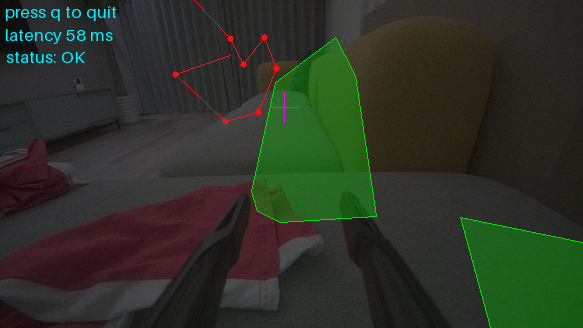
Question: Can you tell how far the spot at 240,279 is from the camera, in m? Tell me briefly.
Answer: Around 0.20 m.

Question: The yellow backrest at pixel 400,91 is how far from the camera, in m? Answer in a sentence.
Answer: It's 0.50 m away.

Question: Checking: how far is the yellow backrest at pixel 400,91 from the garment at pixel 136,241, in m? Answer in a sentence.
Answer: That's roughly 0.56 m.

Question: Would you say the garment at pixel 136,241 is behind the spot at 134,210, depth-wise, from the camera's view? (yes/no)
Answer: no

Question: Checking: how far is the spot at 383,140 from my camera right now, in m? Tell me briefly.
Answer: Depth: 0.56 m.

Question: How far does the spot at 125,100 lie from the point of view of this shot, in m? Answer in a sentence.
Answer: It's 2.96 m away.

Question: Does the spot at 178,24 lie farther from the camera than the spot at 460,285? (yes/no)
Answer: yes

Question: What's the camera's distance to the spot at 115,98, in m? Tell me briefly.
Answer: Maybe 2.87 m.

